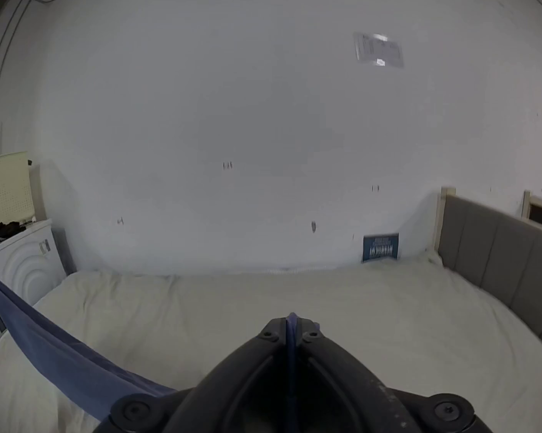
Depth of the spot at (x=257, y=199) from the viewer, in inches?
~35.6 inches

please estimate depth for the spot at (x=409, y=61)
I need it in inches.
~27.1 inches

Is the gap between the camera and the spot at (x=247, y=352) smaller than 7 inches?
yes

